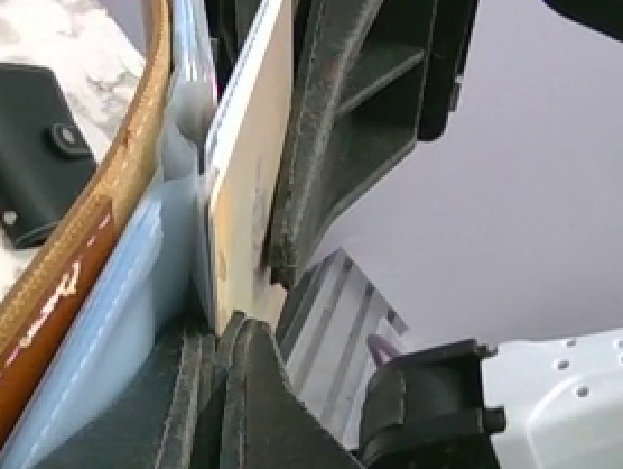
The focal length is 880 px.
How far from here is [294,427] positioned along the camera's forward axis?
0.096 m

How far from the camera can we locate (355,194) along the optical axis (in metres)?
0.201

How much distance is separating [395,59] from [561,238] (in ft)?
1.686

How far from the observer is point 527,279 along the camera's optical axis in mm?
711

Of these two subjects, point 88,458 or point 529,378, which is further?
point 529,378

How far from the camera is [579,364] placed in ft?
1.305

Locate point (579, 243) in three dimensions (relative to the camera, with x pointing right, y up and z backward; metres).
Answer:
(0.205, -0.007, -0.688)

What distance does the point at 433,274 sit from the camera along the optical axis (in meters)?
0.732

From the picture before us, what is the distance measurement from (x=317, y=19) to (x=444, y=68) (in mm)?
56

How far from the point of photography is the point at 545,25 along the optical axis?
629mm

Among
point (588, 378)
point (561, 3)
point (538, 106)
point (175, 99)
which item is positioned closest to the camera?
point (175, 99)

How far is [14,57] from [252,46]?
441 millimetres

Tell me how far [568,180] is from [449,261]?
0.115 meters

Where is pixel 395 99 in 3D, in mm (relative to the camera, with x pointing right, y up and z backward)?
(21, 34, -221)

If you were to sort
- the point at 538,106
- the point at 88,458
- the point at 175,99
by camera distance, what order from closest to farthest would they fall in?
the point at 88,458 → the point at 175,99 → the point at 538,106

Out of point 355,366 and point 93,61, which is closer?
point 93,61

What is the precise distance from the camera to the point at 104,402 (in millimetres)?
101

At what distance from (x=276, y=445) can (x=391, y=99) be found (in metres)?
0.144

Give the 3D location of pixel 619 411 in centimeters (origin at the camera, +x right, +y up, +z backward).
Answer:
(13.0, -7.5, -37.7)

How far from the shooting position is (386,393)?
1.413ft

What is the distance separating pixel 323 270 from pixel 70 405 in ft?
2.017

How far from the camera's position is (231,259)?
0.128m

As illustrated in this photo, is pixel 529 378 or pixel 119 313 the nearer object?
pixel 119 313
